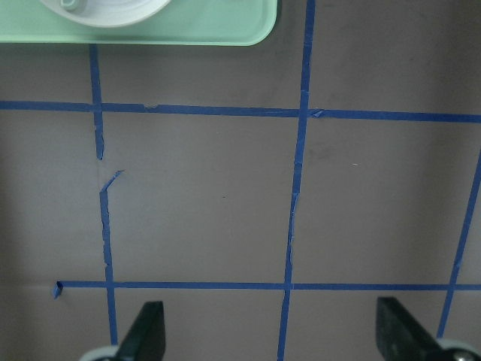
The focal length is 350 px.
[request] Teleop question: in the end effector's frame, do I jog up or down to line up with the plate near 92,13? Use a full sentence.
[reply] To aim directly at the plate near 92,13, the end effector must shift, in its own frame, up.
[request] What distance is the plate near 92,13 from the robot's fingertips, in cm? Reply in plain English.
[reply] Straight-line range from the fingertips to the plate near 92,13: 36.6 cm.
